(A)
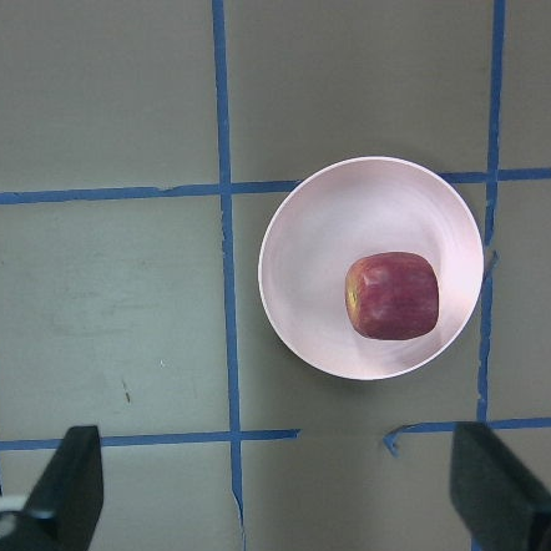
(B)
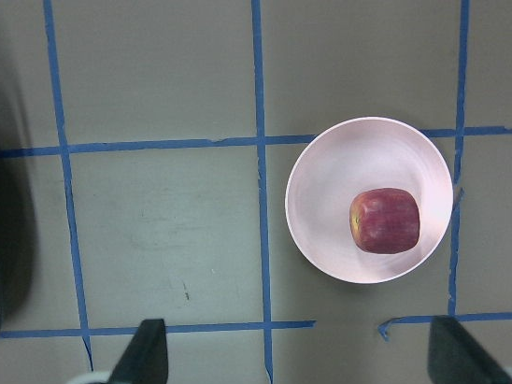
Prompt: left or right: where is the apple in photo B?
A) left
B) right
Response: B

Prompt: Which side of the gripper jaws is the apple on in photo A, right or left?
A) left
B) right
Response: B

